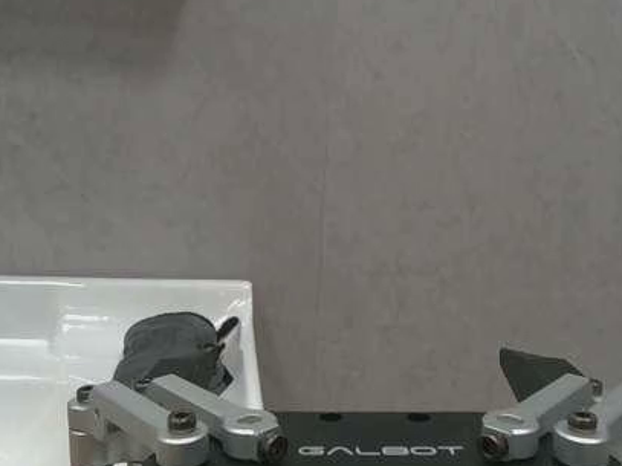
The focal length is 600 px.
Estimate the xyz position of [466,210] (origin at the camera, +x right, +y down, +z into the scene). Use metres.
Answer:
(0.205, -0.030, 0.778)

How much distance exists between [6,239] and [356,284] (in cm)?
42.2

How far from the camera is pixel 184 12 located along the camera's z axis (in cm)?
68.8

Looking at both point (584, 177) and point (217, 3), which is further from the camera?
point (584, 177)

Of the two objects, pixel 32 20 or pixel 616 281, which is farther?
pixel 616 281

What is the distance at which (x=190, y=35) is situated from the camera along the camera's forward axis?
2.274ft

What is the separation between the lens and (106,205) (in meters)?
0.710

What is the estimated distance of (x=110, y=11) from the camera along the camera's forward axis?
2.218ft

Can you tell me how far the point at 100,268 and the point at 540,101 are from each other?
593 mm

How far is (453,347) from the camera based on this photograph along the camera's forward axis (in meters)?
0.806

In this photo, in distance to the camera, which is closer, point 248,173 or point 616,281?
point 248,173

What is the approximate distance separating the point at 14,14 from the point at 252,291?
16.34 inches

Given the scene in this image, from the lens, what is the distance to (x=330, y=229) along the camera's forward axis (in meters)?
0.757

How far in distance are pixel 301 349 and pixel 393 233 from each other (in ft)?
0.627

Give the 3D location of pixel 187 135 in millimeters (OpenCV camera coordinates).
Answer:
(-146, -116, 711)

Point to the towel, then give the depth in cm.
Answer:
(168, 346), 56.8 cm

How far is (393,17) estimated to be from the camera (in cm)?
72.4

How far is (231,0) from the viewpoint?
694 mm
